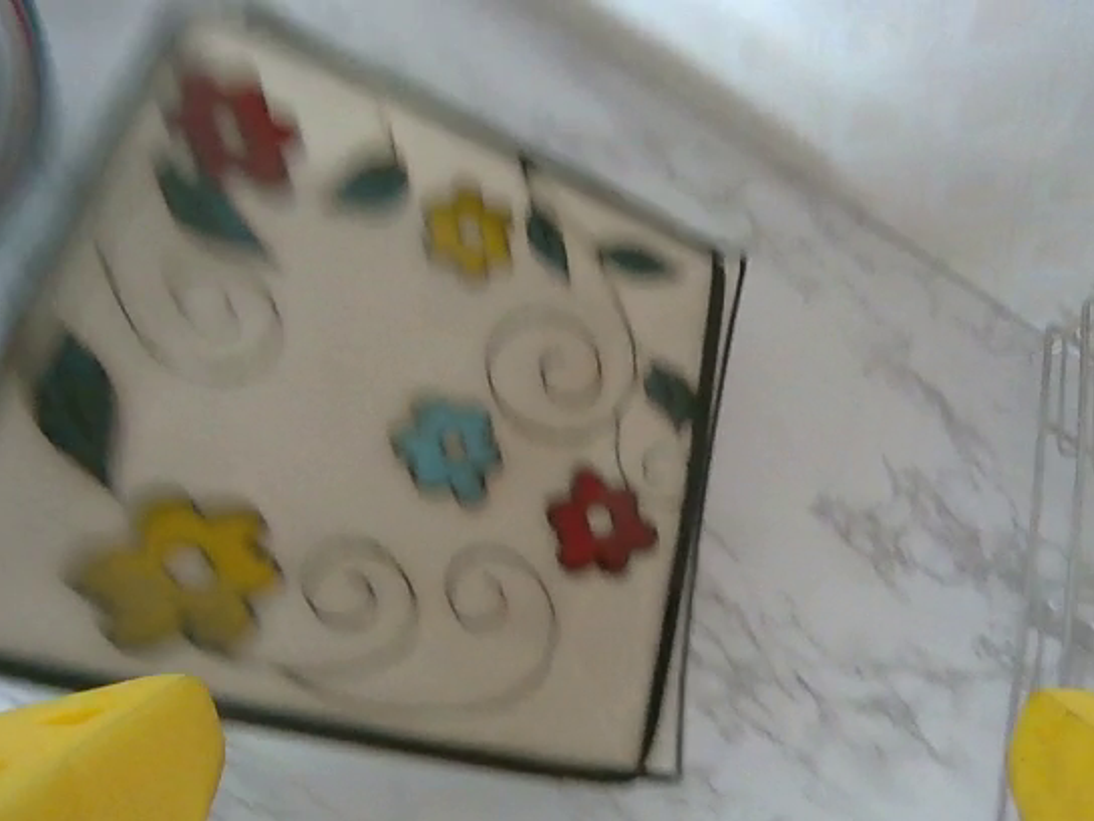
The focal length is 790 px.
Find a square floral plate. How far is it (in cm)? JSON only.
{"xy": [344, 423], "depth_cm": 24.7}
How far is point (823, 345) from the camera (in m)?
0.390
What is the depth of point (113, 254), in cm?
22.2
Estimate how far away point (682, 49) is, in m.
0.357
